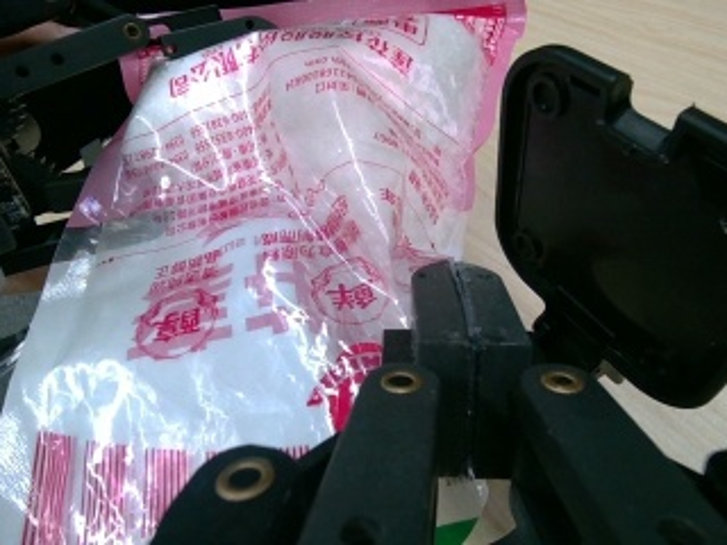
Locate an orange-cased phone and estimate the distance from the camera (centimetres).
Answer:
not in this picture
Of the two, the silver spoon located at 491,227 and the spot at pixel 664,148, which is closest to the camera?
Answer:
not visible
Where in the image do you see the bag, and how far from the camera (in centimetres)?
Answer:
269,273, 13.1cm
